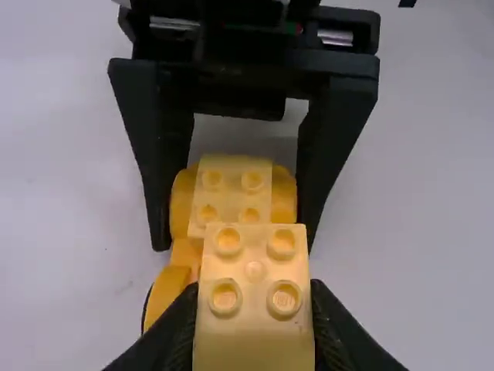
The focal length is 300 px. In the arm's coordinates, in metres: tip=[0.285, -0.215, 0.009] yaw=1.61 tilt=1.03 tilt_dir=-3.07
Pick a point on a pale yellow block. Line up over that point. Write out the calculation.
Pale yellow block: pixel (255, 332)
Spot straight below the gripper: (255, 297)
Error right in the image ≈ 0.001 m
Error up in the image ≈ -0.011 m
Image right, in the arm's axes = (cos(yaw), sin(yaw)) = (cos(1.61), sin(1.61)) = (-0.039, 0.999)
Image up, in the arm's axes = (-sin(yaw), cos(yaw)) = (-0.999, -0.039)
Move = error right × image right + error up × image up = 0.001 × (-0.039, 0.999) + (-0.011) × (-0.999, -0.039) = (0.011, 0.001) m
Goal = tip + move = (0.285, -0.215) + (0.011, 0.001) = (0.296, -0.214) m
Distance to move = √(0.011² + 0.001²) = 0.011 m
Lined up to begin with (within 0.02 m)? 0.011 < 0.02, so yes
